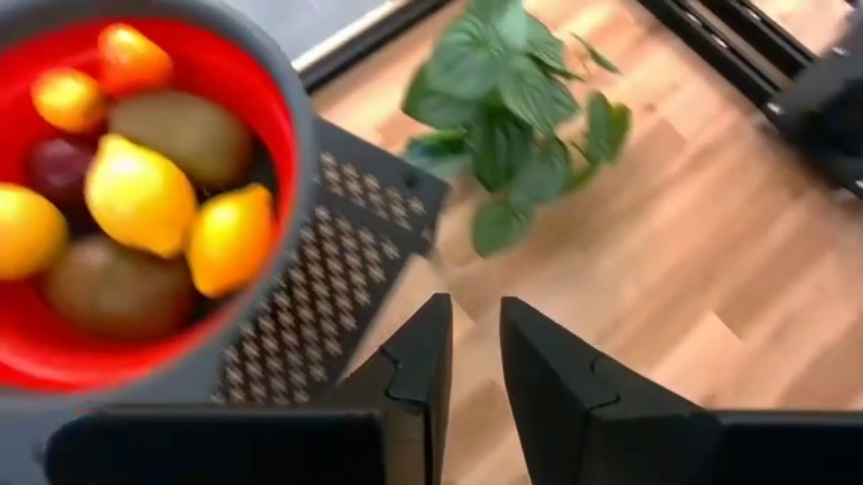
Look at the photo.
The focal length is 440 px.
the red bowl located at (81, 336) lateral side relative to the gripper	left
axial distance tip to the red bowl located at (81, 336)	8.4cm
the red bowl located at (81, 336) vertical alignment error from the tool axis, hand camera	5.7cm down
